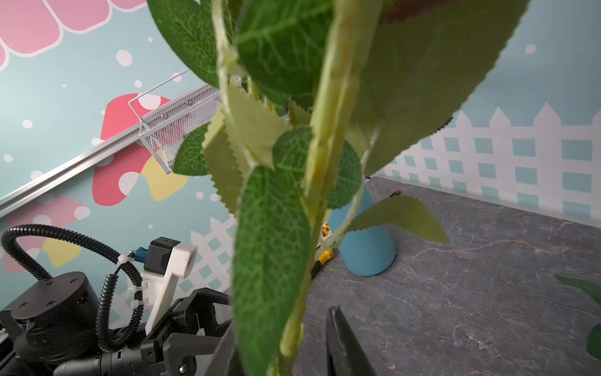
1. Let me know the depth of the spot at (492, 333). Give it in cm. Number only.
31.7
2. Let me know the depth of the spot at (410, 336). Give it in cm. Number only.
35.3
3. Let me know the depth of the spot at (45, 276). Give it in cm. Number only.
24.3
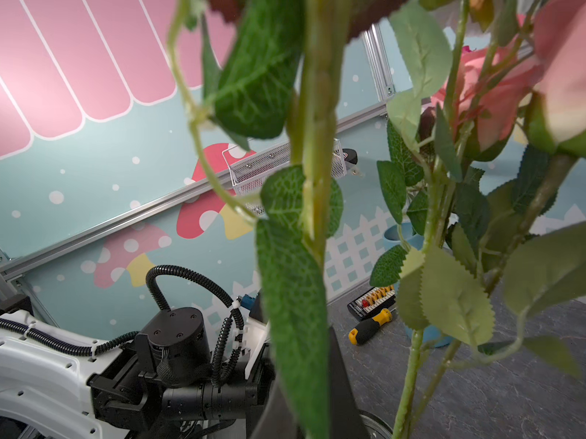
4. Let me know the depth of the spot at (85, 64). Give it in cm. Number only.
54.8
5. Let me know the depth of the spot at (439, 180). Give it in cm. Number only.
12.7
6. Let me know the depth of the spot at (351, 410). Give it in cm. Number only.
6.4
